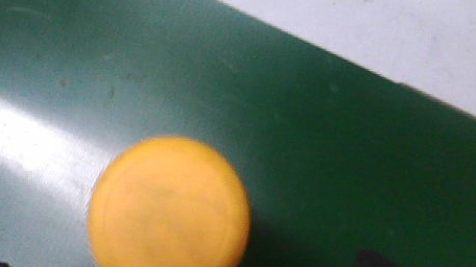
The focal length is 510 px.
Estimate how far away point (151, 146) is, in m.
0.120
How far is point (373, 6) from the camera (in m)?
0.275
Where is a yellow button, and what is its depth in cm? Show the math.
Position in the image: (168, 208)
Opposite edges: (88, 222), (248, 222)
Size in pixels = 248 − 88 = 160 px
Actual size ≈ 3.7 cm
Depth = focal length × actual size ÷ size in pixels = 510 × 3.7 ÷ 160 = 11.8 cm
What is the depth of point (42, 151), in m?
0.195
